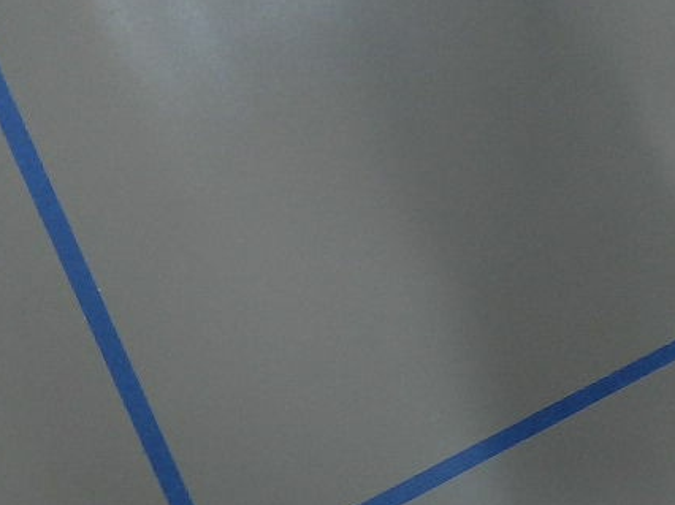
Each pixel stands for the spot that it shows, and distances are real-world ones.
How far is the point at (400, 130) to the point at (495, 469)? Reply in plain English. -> The segment joining the point at (400, 130) and the point at (495, 469) has a length of 18.2cm.
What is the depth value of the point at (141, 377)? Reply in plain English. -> The scene depth at the point at (141, 377) is 33.6cm.
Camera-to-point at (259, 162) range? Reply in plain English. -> From the viewpoint of this photo, the point at (259, 162) is 36.2cm away.
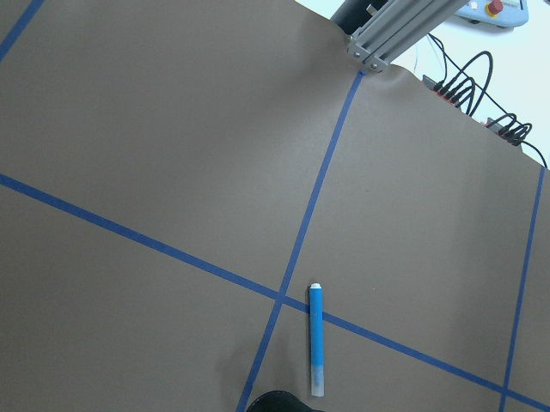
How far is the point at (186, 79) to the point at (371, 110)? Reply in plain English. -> The segment joining the point at (186, 79) and the point at (371, 110) has a length of 27.6cm.
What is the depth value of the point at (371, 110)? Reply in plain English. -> The scene depth at the point at (371, 110) is 60.3cm.
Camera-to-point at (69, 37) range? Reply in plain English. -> From the viewpoint of this photo, the point at (69, 37) is 45.8cm away.
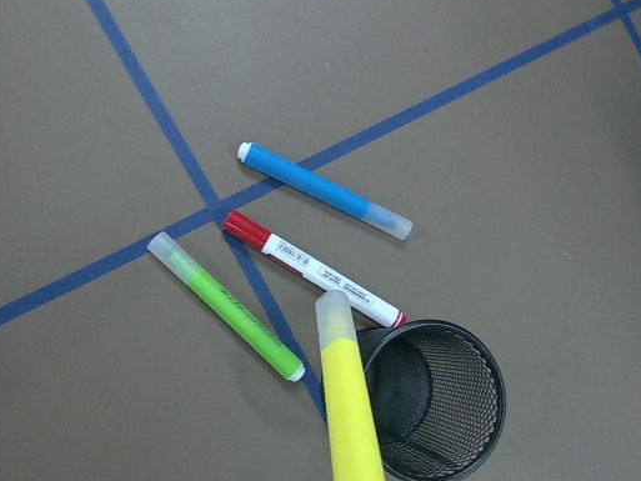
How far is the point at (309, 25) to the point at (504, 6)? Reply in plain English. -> The segment joining the point at (309, 25) and the point at (504, 6) has a length of 16.7cm.
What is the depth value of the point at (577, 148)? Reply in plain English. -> The scene depth at the point at (577, 148) is 47.6cm.
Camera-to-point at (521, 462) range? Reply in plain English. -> From the viewpoint of this photo, the point at (521, 462) is 42.2cm away.
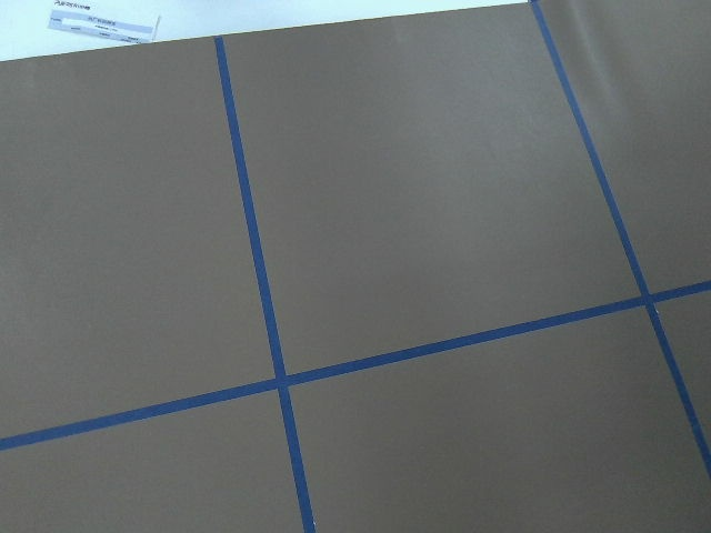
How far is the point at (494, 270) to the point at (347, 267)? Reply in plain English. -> The segment joining the point at (494, 270) and the point at (347, 267) has a length of 16.0cm.
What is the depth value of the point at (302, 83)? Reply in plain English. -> The scene depth at the point at (302, 83) is 59.6cm.
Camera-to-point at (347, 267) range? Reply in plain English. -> From the viewpoint of this photo, the point at (347, 267) is 54.2cm away.
